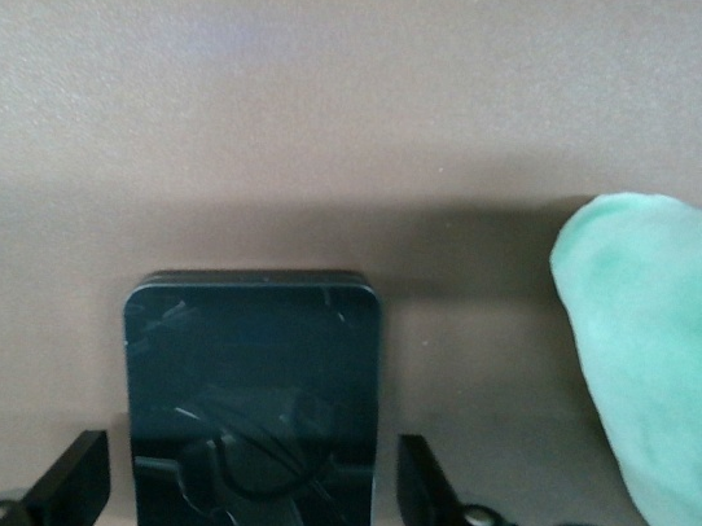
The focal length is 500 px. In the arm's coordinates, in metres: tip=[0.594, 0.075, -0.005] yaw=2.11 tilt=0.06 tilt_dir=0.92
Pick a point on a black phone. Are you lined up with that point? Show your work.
Black phone: at (250, 406)
Spot straight below the gripper: (257, 447)
Offset right in the image: about 0.000 m
Offset up in the image: about 0.025 m
Image right, in the arm's axes = (cos(yaw), sin(yaw)) = (cos(2.11), sin(2.11)) = (-0.513, 0.858)
Image up, in the arm's axes = (-sin(yaw), cos(yaw)) = (-0.858, -0.513)
Move = offset right * image right + offset up * image up = 0.000 * (-0.513, 0.858) + 0.025 * (-0.858, -0.513) = (-0.021, -0.013) m
New position = tip + move = (0.594, 0.075) + (-0.021, -0.013) = (0.573, 0.062) m
Distance to move = sqrt((-0.021)^2 + (-0.013)^2) = 0.025 m
Lined up (within 0.02 m)? 0.025 >= 0.02, so no
